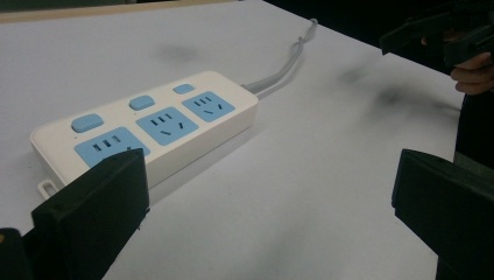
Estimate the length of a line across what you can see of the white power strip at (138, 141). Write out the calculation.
True span ≈ 16.3 cm
Opposite edges: (48, 172), (258, 102)
Apparent span = √((258 − 48)² + (172 − 102)²) = 221 px
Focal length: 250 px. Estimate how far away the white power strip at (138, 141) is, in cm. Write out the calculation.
Distance = focal length × true span ÷ apparent span = 250 × 16.3 ÷ 221 = 18.4 cm
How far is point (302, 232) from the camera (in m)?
0.18
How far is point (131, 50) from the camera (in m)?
0.32
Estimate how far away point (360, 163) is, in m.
0.24
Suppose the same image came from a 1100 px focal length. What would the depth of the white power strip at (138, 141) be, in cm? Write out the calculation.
Distance = focal length × true span ÷ apparent span = 1100 × 16.3 ÷ 221 = 81.1 cm
